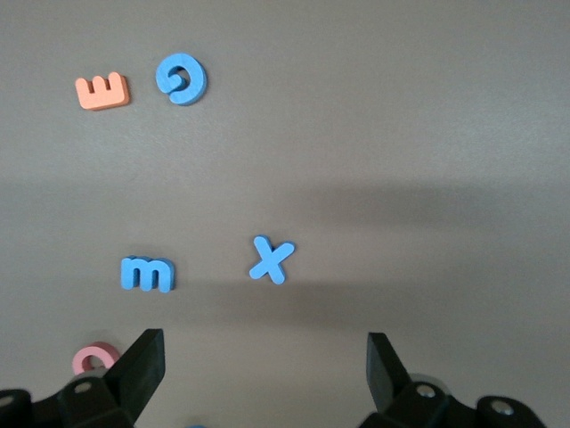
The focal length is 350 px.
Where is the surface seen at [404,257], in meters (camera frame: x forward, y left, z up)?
(0.253, -0.086, -0.029)

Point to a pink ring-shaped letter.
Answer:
(94,361)

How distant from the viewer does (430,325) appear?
261 millimetres

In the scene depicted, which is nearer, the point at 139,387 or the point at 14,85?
the point at 139,387

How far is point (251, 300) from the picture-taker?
26.0cm

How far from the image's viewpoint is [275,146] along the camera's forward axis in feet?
0.797

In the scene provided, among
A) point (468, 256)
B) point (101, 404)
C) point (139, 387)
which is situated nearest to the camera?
point (101, 404)

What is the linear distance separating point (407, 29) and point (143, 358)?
0.246 meters

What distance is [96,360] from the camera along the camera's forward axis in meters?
0.270

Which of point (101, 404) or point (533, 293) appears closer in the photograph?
point (101, 404)

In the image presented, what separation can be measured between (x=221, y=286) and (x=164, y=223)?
6.3cm

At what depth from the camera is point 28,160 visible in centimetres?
24.6

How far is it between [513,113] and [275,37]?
172mm

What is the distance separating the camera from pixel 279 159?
244mm

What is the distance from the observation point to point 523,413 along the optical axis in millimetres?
93

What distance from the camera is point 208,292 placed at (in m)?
0.259

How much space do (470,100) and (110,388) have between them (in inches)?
10.29

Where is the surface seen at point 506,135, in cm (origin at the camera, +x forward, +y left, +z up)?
(24.0, -15.3, 5.7)
